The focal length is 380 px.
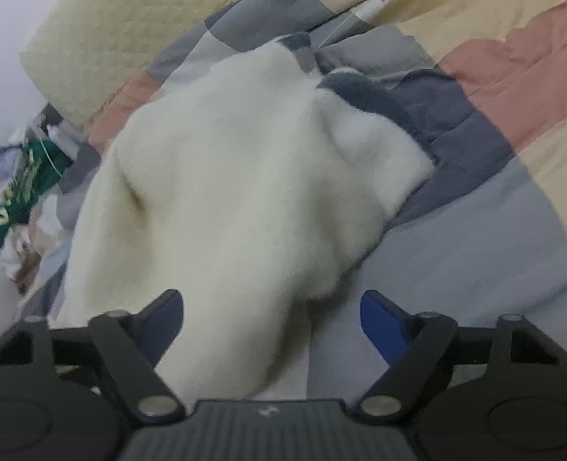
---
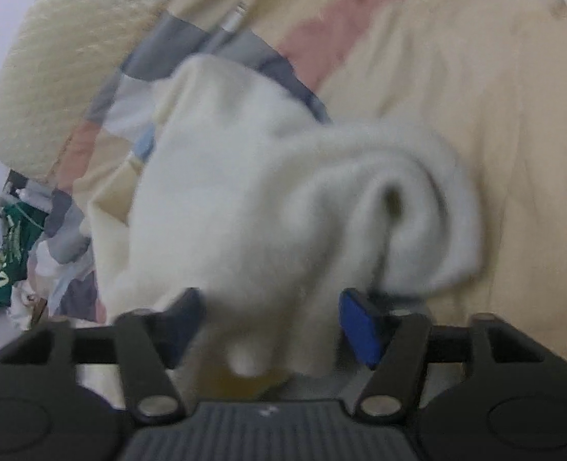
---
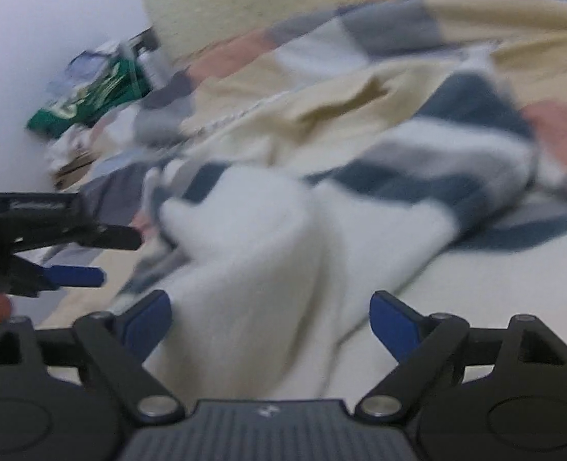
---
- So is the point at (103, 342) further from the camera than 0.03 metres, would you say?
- yes
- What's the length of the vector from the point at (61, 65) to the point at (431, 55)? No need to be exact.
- 1.38 metres
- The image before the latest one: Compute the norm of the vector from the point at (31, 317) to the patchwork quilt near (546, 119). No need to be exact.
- 1.61 metres
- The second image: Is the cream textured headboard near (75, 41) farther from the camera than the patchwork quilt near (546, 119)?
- yes
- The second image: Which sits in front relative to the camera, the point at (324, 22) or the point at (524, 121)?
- the point at (524, 121)
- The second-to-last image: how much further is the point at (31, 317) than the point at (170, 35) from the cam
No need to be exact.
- 0.58 metres
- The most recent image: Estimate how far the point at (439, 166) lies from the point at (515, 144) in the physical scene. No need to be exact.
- 0.07 metres
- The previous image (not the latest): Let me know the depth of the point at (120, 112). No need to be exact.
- 0.80 metres
